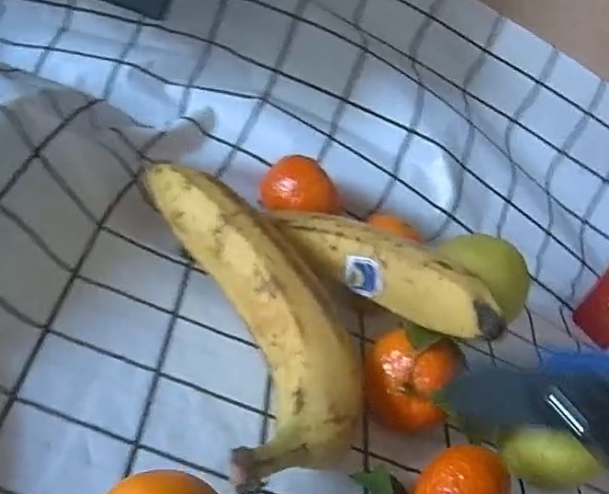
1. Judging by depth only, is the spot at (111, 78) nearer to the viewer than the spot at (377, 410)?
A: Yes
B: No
B
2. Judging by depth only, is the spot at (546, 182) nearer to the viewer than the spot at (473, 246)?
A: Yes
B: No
B
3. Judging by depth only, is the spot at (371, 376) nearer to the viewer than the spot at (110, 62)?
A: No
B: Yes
B
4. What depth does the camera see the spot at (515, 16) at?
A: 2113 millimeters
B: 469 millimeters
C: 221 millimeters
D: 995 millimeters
B
